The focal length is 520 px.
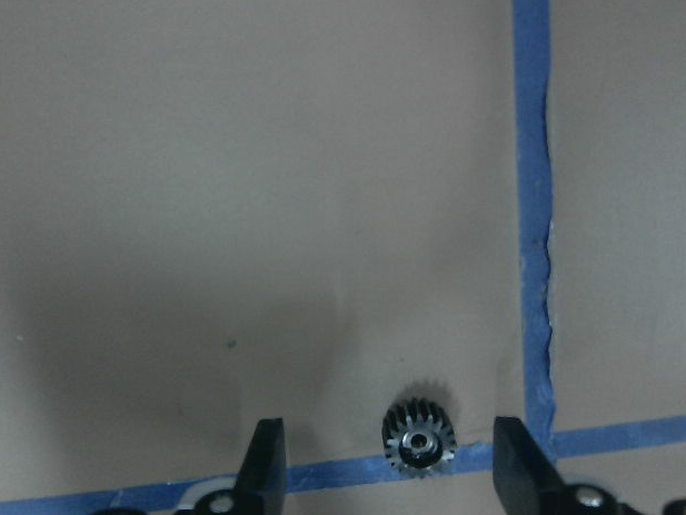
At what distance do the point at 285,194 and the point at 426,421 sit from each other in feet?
0.26

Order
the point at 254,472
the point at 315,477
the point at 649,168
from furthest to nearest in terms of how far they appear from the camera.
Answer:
the point at 315,477, the point at 649,168, the point at 254,472

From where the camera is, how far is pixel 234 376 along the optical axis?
0.16 m

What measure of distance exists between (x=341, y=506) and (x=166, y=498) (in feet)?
0.19

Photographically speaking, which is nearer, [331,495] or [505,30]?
[505,30]

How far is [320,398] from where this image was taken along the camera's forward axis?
161mm

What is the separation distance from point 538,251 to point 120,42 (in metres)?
0.13

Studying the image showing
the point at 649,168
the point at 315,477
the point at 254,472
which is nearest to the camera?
the point at 254,472

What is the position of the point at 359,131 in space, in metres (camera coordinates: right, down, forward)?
(0.005, -0.035, 0.142)

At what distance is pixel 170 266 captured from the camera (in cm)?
15.0

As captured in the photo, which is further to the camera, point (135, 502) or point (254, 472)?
point (135, 502)

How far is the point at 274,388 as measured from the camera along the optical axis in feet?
0.52

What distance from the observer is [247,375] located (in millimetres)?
158

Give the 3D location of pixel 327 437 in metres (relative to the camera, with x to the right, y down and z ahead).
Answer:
(-0.005, 0.057, 0.164)

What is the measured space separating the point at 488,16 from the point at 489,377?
0.10 meters

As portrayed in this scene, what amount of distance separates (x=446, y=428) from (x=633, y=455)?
6.6 cm

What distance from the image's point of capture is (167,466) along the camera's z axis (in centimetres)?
16.5

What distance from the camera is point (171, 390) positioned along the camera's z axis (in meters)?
0.16

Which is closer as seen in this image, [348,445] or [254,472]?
[254,472]

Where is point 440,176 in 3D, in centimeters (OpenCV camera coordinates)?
(2.8, -2.3, 14.5)

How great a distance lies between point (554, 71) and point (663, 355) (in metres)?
0.09

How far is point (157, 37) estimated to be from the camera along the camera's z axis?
135 mm

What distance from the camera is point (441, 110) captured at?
14.1 cm
